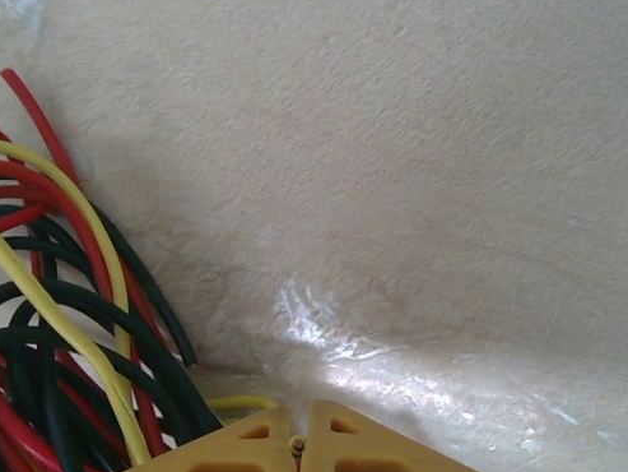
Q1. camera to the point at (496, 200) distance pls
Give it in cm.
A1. roughly 10.5 centimetres

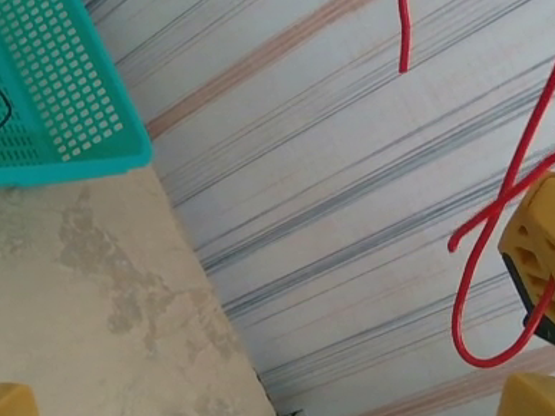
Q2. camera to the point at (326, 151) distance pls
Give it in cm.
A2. roughly 77.0 centimetres

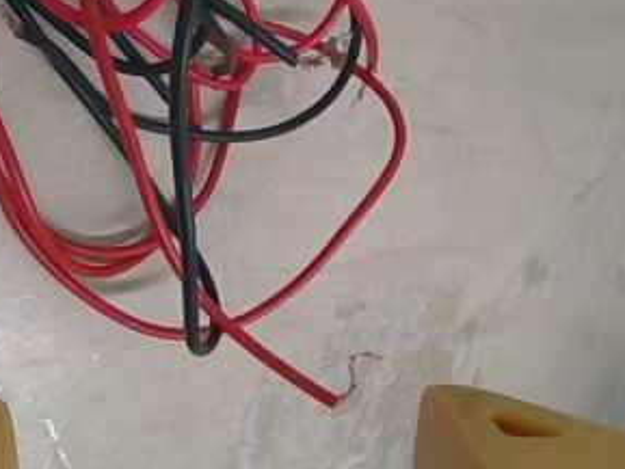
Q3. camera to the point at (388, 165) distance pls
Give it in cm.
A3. roughly 30.3 centimetres

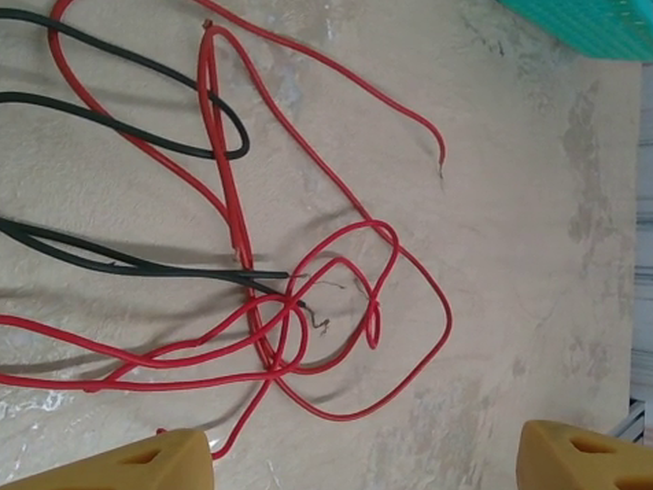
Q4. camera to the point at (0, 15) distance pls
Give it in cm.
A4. roughly 17.3 centimetres

